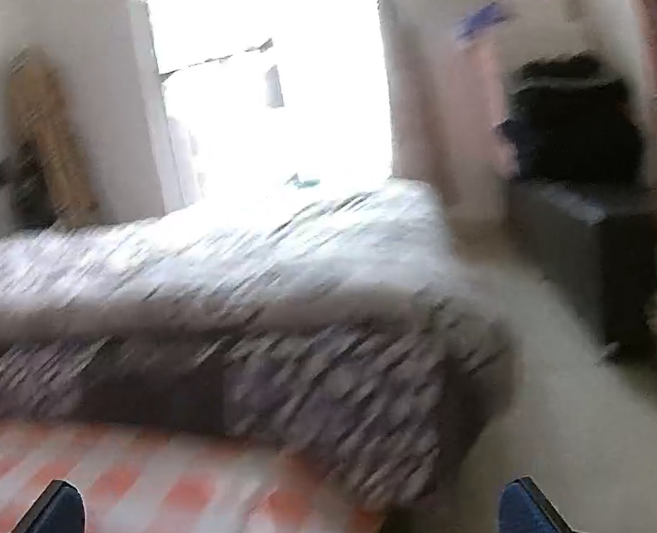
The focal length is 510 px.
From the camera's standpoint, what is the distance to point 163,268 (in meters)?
0.918

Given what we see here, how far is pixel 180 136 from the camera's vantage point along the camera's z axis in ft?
9.256

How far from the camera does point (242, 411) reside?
0.648 meters

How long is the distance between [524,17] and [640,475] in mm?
1760

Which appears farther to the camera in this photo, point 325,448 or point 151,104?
point 151,104

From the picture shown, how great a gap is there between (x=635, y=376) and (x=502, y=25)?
56.77 inches

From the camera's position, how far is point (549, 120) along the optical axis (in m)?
1.600

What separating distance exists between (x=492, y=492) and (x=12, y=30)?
11.058 feet

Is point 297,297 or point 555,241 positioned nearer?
point 297,297

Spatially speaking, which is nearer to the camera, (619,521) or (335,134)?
(619,521)

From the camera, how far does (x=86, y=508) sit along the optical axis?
0.504 meters

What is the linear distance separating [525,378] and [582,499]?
462 mm

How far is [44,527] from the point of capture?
0.264ft

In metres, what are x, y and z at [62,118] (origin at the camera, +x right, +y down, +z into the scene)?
(-1.547, -0.939, 2.667)

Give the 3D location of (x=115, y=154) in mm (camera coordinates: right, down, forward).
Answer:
(-1248, -702, 2822)

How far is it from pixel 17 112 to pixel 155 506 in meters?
2.745

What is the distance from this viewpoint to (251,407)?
2.119 ft

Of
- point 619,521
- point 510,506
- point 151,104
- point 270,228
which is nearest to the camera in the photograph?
point 510,506

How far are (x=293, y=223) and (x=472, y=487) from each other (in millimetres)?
861

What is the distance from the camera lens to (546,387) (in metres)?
1.122

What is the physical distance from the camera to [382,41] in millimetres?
2324

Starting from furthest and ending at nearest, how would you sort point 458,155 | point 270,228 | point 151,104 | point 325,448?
point 151,104, point 458,155, point 270,228, point 325,448

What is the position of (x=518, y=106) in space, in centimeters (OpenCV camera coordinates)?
(69.7, -60.9, 173.5)
